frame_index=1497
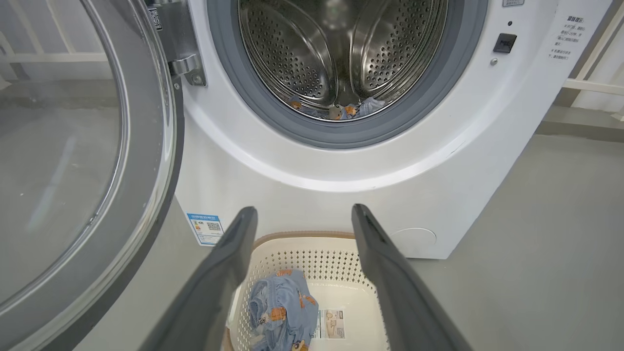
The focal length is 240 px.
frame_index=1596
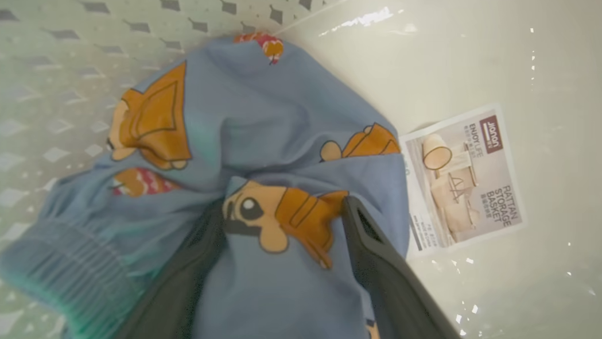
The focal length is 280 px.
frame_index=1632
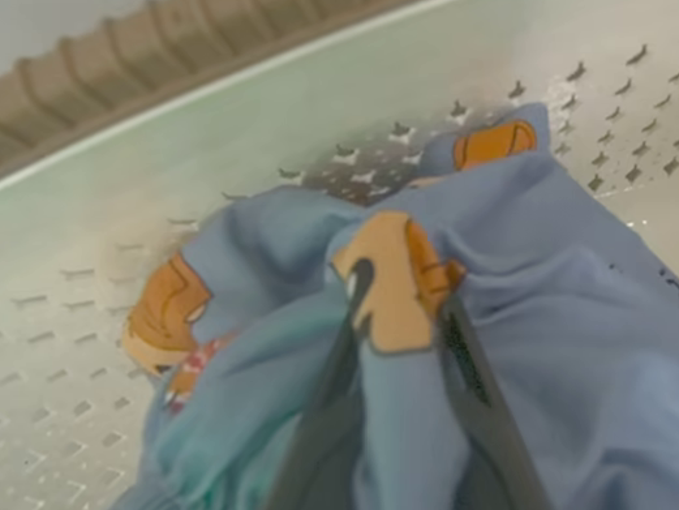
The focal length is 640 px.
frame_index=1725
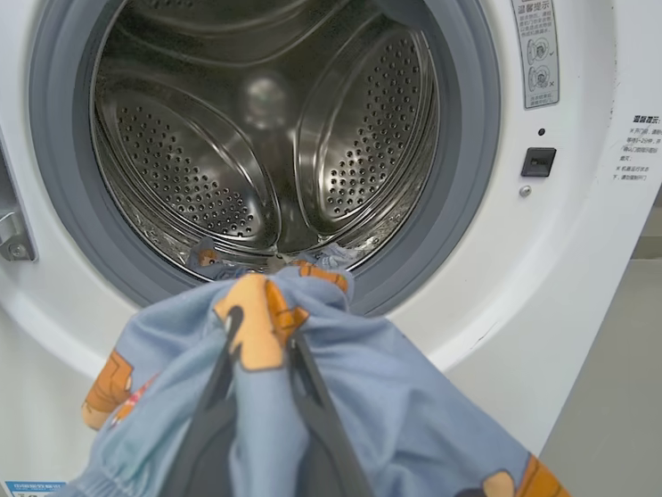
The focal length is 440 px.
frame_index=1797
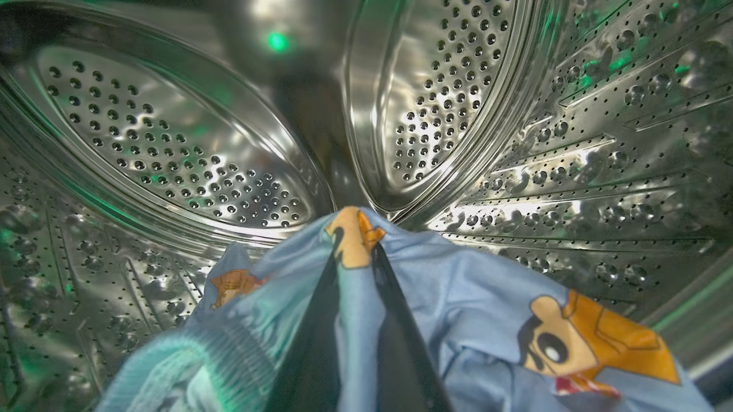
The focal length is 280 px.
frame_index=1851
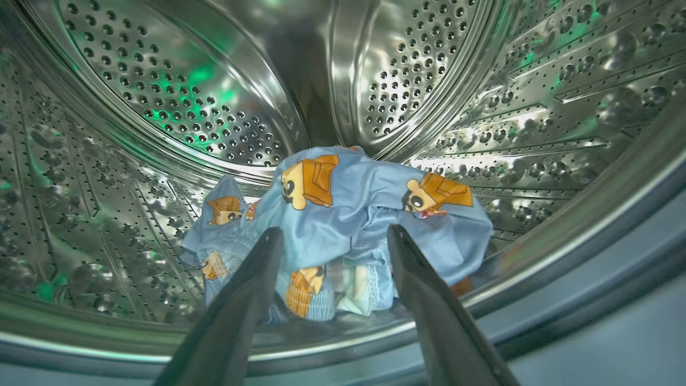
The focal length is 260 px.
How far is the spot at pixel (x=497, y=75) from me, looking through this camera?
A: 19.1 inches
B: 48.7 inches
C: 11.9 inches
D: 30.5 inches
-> C
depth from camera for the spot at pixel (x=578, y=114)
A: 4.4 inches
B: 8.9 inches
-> B
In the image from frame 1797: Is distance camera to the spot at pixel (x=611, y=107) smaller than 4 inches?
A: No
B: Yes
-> A
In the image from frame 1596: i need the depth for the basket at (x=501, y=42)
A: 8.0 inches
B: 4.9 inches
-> B
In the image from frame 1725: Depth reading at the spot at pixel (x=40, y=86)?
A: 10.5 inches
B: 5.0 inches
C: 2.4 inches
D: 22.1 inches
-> A
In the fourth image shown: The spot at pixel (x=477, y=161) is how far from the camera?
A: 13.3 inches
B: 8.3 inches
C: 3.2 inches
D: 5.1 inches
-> A
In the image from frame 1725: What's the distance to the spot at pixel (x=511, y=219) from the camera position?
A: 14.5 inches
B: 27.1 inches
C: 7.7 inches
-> A
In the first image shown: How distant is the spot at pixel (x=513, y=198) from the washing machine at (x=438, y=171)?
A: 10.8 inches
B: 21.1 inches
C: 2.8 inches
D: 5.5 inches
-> B
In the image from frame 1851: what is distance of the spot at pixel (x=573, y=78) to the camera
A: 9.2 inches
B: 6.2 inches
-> A
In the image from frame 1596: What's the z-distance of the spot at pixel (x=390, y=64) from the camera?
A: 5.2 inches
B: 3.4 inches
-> A
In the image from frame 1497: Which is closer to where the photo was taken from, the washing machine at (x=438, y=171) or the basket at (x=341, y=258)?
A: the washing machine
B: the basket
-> A
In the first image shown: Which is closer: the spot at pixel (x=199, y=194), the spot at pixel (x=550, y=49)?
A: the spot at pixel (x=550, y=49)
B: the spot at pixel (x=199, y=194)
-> A
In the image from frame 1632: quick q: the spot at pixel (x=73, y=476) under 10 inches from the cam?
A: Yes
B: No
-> A
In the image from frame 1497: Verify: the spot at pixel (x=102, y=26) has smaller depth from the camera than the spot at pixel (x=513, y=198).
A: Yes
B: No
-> A
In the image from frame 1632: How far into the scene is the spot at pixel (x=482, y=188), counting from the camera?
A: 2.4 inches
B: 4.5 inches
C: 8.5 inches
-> B
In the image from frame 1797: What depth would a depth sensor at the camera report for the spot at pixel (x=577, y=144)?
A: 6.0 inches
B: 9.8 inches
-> B
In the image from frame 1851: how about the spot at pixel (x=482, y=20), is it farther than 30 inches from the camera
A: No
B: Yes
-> A
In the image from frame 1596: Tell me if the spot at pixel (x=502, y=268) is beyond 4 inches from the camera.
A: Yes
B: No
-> A
